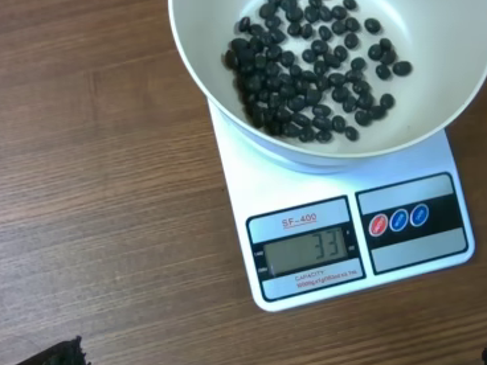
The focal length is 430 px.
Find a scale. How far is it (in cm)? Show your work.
Pixel: (346, 230)
Endpoints: (233, 210), (453, 160)
Size in pixels = √((453 − 233)² + (210 − 160)²) = 226 px
Actual size ≈ 15.0 cm
Distance = focal length × actual size ÷ size in pixels = 430 × 15.0 ÷ 226 = 28.5 cm
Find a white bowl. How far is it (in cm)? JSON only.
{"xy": [434, 12], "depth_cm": 25.9}
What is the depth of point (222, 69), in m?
0.259
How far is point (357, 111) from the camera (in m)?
0.269
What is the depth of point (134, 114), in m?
0.302
